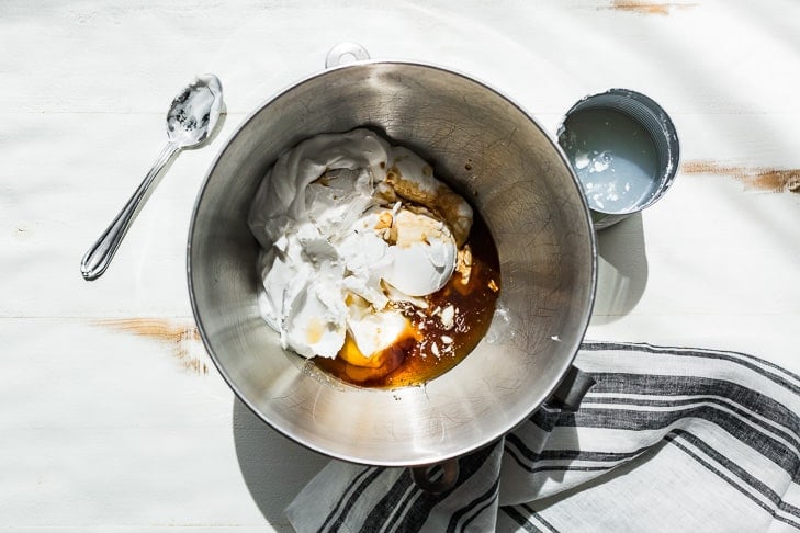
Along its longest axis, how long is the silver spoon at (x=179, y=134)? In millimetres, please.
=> 155 mm.
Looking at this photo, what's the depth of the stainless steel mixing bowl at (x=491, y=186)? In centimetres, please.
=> 62.7 cm.
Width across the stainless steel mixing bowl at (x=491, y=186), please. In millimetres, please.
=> 236 mm.
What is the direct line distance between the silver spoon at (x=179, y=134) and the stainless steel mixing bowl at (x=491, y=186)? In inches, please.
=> 8.0 in.
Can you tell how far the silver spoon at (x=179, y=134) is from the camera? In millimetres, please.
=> 643 mm.
